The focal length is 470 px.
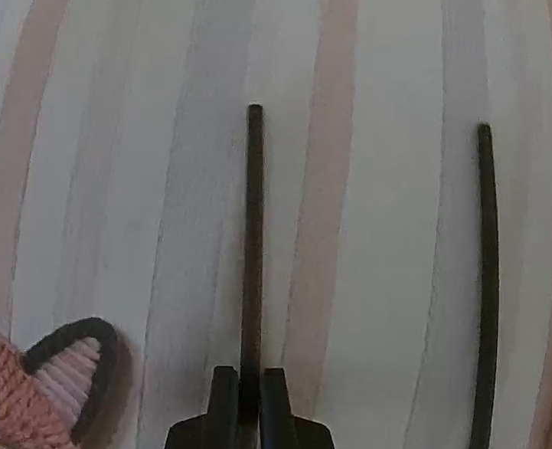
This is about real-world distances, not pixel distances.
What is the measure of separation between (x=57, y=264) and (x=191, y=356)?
0.045 m

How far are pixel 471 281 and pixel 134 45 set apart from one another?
0.118 meters

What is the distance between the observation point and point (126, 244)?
12.3cm

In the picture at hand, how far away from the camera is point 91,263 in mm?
122

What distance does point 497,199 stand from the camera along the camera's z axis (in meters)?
0.126

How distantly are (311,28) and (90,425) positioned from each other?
0.426ft

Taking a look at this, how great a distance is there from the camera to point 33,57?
12.8 centimetres

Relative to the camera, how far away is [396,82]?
5.07 inches

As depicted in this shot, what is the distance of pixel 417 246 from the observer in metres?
0.124

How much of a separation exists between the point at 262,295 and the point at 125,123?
61mm

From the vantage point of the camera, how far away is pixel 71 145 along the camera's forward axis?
0.410 feet

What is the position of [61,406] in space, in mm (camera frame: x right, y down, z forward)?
(-61, 51, 118)

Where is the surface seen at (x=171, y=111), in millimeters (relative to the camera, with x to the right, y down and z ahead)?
(-28, -31, 126)

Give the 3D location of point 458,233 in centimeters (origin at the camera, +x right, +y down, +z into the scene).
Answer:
(5.1, 0.2, 12.5)

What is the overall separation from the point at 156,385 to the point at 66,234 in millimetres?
48

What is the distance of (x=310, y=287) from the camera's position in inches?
4.83

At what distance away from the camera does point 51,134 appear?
0.125m

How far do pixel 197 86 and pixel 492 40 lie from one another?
92 millimetres
